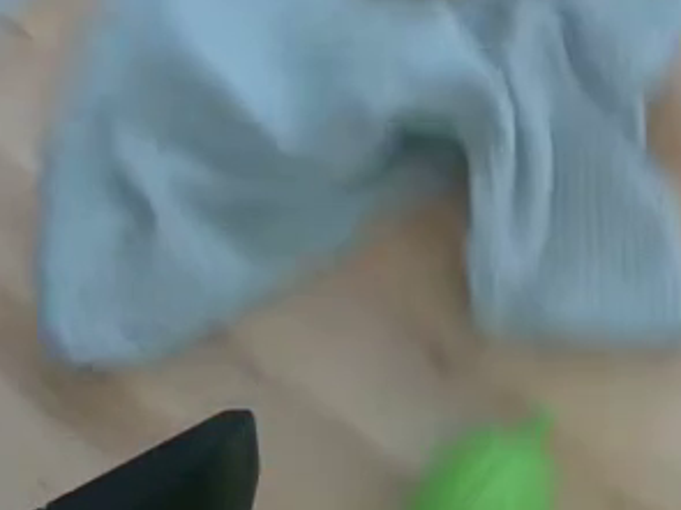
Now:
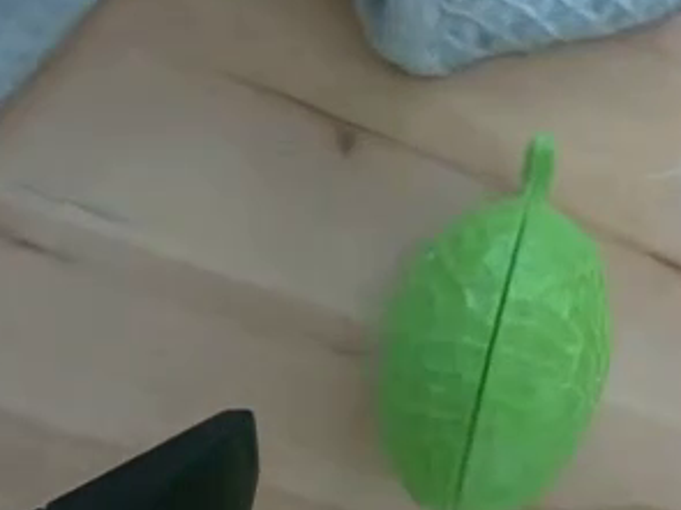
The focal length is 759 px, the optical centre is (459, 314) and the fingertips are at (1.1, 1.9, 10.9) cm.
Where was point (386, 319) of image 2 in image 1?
[427, 472]
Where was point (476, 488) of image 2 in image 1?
out of view
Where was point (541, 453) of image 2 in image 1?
out of view
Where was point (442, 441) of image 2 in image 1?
out of view
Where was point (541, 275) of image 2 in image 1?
[503, 480]
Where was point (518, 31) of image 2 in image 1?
[554, 331]
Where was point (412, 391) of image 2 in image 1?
out of view
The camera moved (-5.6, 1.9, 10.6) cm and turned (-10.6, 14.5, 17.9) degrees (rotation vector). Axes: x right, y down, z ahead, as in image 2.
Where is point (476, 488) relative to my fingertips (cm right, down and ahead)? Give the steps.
Match in image 1: out of view, so can't triangulate
Depth by eye: about 14.8 cm
Right of the camera = (x - centre x) * depth / focal length = (476 - 459) * 14.8 / 759 = 0.3 cm
Down from the camera = (y - centre y) * depth / focal length = (488 - 314) * 14.8 / 759 = 3.4 cm
From the fingertips = (right, down, depth) - fingertips = (0.3, 3.4, 14.8) - (1.1, 1.9, 10.9) = (-0.8, 1.5, 3.9) cm
Would the fingertips close on that exact spot? no
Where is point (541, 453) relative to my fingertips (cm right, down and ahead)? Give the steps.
Match in image 1: out of view, so can't triangulate
Depth by eye: about 14.9 cm
Right of the camera = (x - centre x) * depth / focal length = (541 - 459) * 14.9 / 759 = 1.6 cm
Down from the camera = (y - centre y) * depth / focal length = (453 - 314) * 14.9 / 759 = 2.7 cm
From the fingertips = (right, down, depth) - fingertips = (1.6, 2.7, 14.9) - (1.1, 1.9, 10.9) = (0.5, 0.8, 4.0) cm
Would the fingertips close on that exact spot? no
